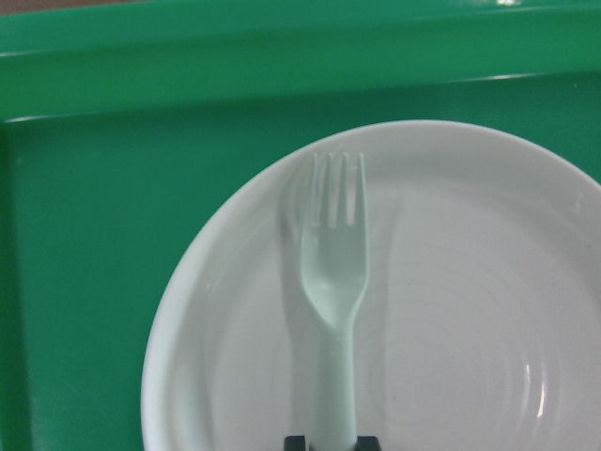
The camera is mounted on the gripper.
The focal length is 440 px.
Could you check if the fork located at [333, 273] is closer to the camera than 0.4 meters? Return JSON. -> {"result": true}
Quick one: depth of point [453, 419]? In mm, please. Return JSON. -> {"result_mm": 172}
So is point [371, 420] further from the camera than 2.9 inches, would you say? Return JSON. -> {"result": true}
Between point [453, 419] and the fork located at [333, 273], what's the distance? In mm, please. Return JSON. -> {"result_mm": 74}
